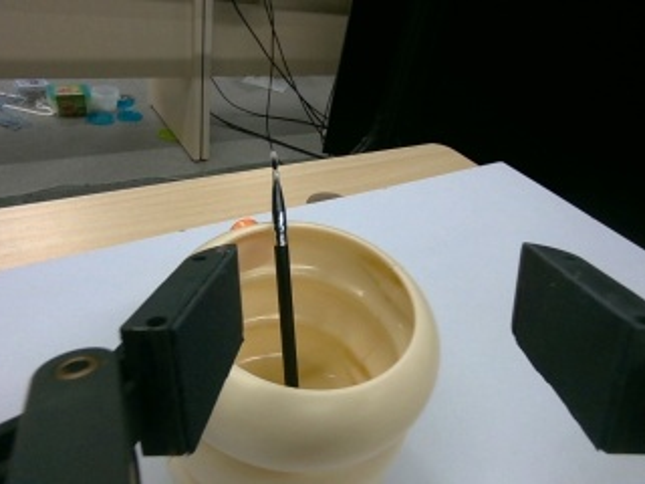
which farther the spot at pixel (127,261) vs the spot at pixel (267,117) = spot at pixel (267,117)
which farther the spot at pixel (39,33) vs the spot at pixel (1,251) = spot at pixel (39,33)
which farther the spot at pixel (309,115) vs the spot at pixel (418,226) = spot at pixel (309,115)
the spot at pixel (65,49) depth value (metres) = 1.30
